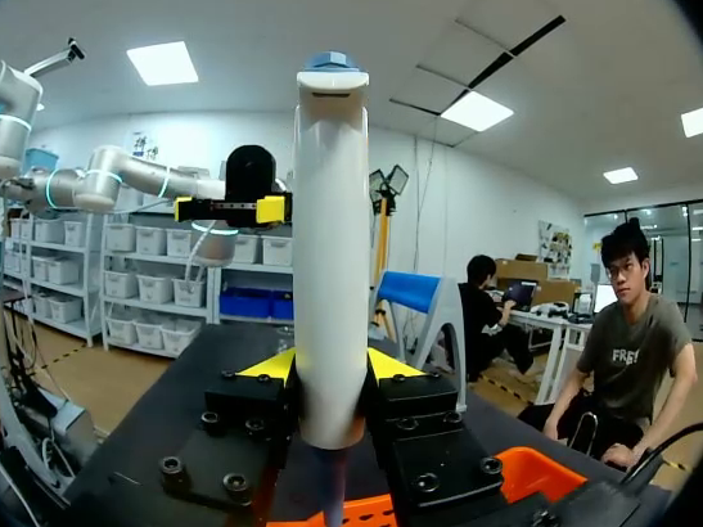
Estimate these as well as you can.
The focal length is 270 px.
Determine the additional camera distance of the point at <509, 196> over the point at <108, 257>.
around 1.43 m
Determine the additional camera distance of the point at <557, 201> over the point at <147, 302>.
around 1.98 m
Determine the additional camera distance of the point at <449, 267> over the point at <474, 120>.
around 0.76 m
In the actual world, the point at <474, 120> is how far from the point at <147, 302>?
around 3.65 m
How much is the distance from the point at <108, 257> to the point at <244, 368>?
around 2.72 m
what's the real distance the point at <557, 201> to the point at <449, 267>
around 2.92 m
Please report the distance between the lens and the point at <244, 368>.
around 0.60 m
